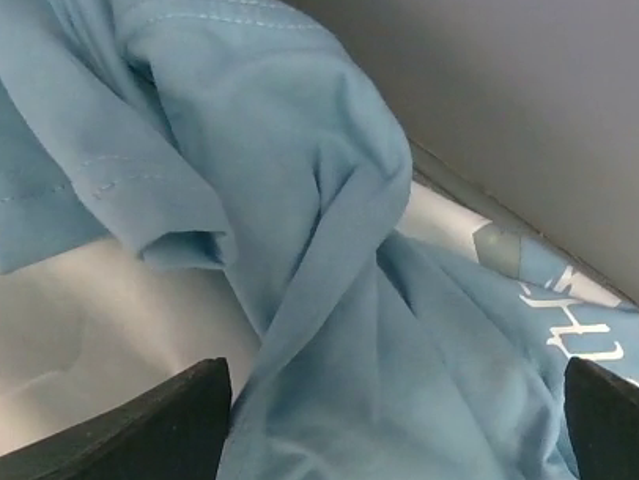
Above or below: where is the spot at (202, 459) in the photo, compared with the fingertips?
In the photo, the spot at (202, 459) is below the fingertips.

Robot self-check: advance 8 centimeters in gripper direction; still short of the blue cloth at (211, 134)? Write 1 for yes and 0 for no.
0

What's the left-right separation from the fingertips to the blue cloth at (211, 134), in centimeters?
Just about 4.6 centimeters left.

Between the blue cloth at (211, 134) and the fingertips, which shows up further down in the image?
The fingertips are further down in the image.

